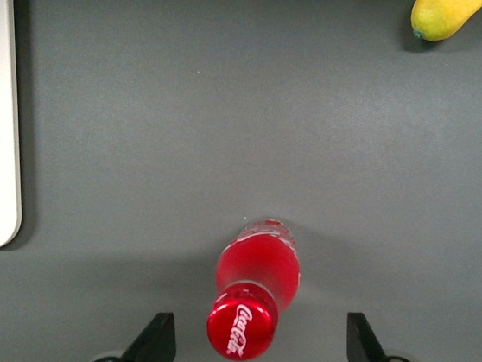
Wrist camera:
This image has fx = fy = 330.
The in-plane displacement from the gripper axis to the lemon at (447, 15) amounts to 141 millimetres to the right and 188 millimetres up.
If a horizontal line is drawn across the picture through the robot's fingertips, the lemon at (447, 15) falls above it.
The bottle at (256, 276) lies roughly 25 millimetres from the fingertips.
